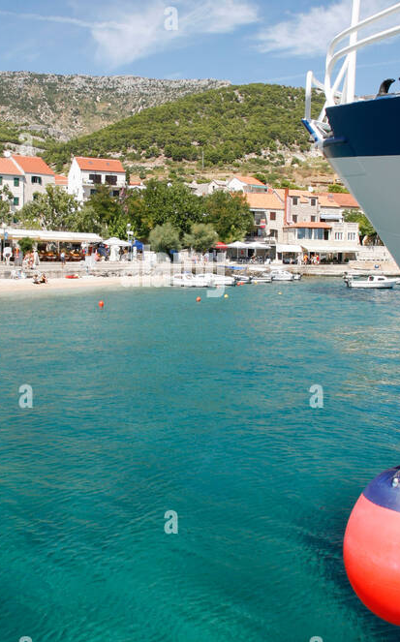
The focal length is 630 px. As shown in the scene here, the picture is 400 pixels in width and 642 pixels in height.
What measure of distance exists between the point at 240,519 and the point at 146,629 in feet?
11.0

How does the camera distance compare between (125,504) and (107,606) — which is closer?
(107,606)

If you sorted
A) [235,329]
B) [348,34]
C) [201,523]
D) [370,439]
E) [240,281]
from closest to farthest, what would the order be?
[348,34], [201,523], [370,439], [235,329], [240,281]

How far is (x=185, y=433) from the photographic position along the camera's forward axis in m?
15.4

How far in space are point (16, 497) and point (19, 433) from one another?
376 cm

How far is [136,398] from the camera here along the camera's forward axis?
1853cm

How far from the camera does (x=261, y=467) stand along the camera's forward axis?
517 inches

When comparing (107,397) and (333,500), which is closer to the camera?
(333,500)

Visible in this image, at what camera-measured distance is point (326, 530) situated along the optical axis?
33.6ft

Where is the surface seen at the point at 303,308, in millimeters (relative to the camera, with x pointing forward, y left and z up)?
(44296, -7156, 869)

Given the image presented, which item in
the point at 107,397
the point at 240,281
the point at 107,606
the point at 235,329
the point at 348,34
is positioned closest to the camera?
the point at 348,34

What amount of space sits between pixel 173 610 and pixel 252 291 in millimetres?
48324

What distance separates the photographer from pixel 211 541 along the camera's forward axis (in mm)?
9877

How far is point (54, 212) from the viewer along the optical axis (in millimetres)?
66301

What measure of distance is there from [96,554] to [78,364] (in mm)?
13975

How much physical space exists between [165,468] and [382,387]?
1027 cm

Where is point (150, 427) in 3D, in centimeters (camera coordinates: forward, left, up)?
(1575, 125, -266)

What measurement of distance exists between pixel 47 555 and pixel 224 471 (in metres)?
4.55

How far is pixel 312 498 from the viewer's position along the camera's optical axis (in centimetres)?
1153

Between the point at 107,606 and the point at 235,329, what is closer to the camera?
the point at 107,606

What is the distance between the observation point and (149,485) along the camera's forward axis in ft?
39.5

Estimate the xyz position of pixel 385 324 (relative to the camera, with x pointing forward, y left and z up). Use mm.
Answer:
(36953, -10676, -228)

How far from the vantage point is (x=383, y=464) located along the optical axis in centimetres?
1327
